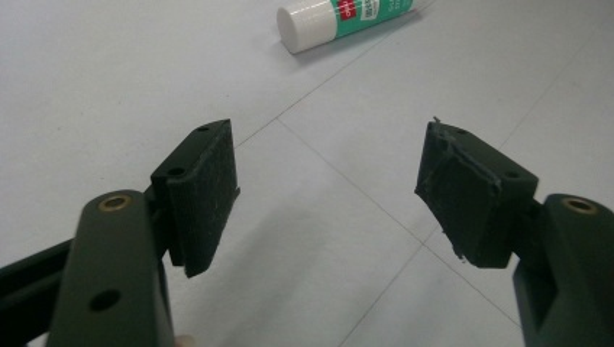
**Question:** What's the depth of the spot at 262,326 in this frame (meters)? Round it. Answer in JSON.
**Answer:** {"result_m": 0.12}

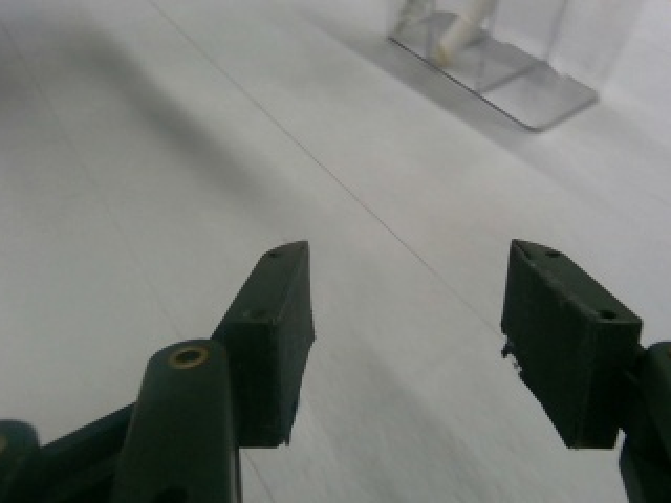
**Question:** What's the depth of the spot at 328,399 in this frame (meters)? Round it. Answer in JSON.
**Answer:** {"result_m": 0.15}

